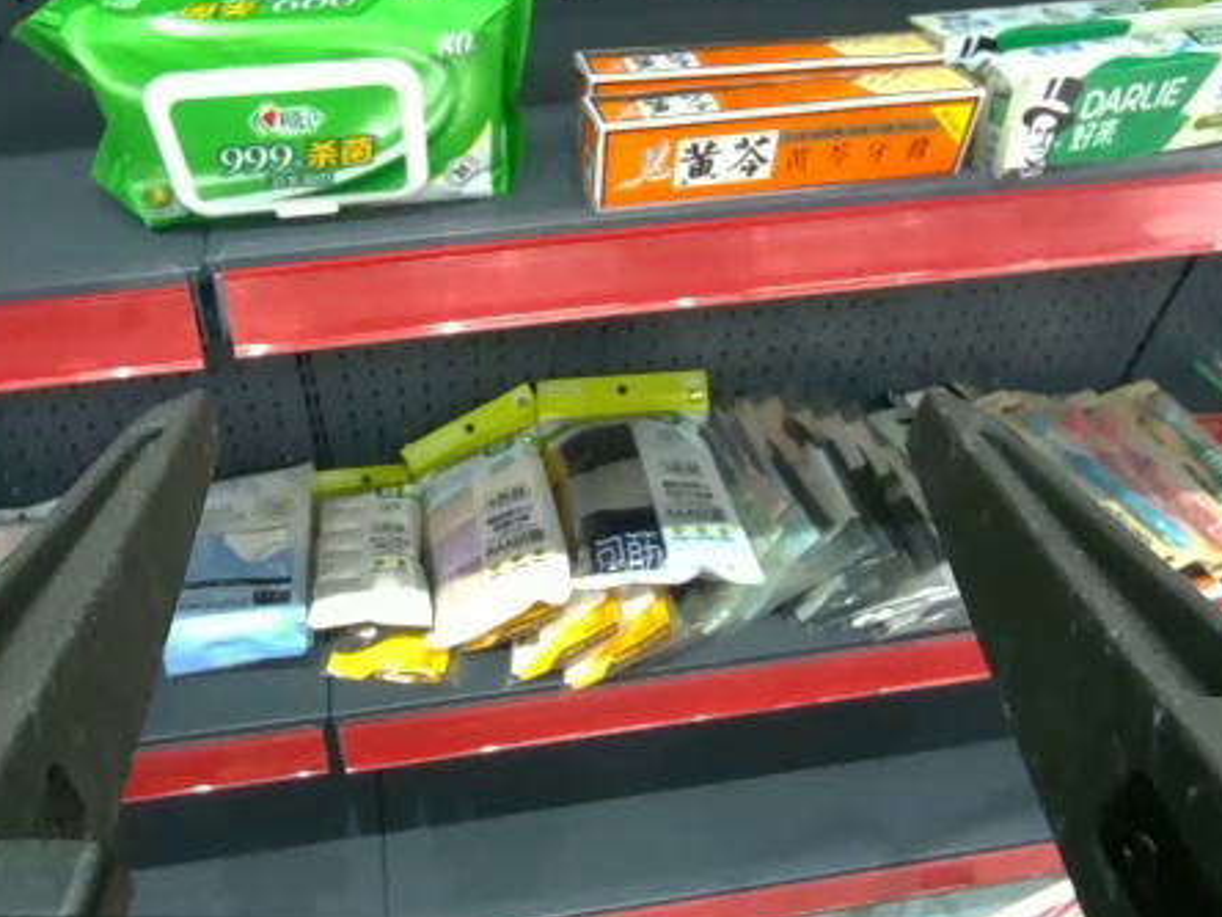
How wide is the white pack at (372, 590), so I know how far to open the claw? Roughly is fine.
Roughly 9 centimeters.
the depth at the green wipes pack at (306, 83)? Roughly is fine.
Roughly 38 centimeters.
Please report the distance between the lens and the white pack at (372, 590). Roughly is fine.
Roughly 74 centimeters.
